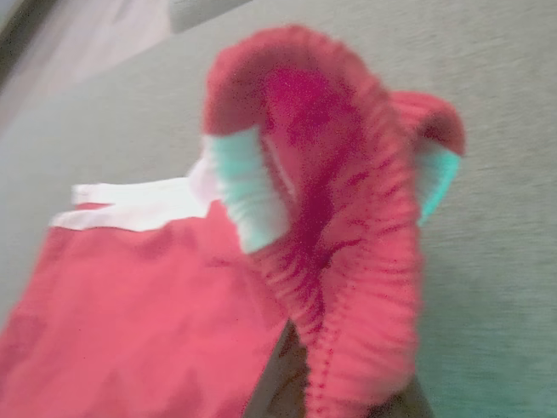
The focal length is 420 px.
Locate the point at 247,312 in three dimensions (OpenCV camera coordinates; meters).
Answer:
(-0.013, 0.042, 0.169)

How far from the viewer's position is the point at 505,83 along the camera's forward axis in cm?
18.3

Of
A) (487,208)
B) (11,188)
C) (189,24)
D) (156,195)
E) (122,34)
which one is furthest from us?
(122,34)

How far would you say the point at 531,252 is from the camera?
0.459ft

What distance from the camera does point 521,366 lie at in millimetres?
124

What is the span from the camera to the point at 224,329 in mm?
171

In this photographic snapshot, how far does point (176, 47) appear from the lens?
0.426m

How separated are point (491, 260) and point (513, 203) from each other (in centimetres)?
2.5

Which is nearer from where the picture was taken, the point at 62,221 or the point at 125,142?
the point at 62,221

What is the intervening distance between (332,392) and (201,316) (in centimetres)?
12.7

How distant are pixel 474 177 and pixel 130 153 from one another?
0.256m

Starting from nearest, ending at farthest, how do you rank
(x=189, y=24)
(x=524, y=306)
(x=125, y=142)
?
1. (x=524, y=306)
2. (x=125, y=142)
3. (x=189, y=24)

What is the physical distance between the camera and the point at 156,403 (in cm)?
16.7

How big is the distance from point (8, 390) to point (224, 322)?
15.7 centimetres

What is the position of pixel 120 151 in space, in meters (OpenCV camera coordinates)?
(-0.120, -0.043, 0.348)

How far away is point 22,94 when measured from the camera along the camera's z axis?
2.018m

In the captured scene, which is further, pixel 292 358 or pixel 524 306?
pixel 524 306

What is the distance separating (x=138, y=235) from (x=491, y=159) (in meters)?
0.185

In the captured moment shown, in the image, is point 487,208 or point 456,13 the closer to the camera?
point 487,208

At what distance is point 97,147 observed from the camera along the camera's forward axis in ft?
1.246

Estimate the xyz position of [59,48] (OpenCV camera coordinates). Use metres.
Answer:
(-0.971, -0.710, 2.084)

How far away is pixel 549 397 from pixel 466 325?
1.37 inches

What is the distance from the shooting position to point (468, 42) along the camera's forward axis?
0.208 metres
